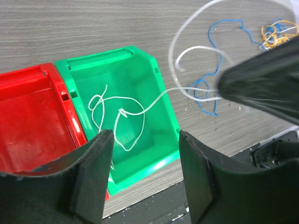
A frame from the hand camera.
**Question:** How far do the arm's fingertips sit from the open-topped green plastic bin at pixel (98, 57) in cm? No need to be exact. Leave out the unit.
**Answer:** 16

